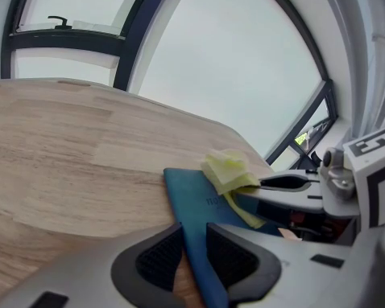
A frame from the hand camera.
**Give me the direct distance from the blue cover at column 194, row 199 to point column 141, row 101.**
33.8 centimetres.

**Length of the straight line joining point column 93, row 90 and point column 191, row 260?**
43.1 centimetres.

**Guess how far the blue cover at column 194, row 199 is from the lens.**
12.9 centimetres.

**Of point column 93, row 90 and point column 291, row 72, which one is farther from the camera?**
Point column 291, row 72.

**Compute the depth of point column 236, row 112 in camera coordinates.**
94.6 centimetres.

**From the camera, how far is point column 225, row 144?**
35.4 centimetres.

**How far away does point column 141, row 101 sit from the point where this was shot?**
34.1 centimetres.

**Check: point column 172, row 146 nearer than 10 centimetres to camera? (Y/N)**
N.

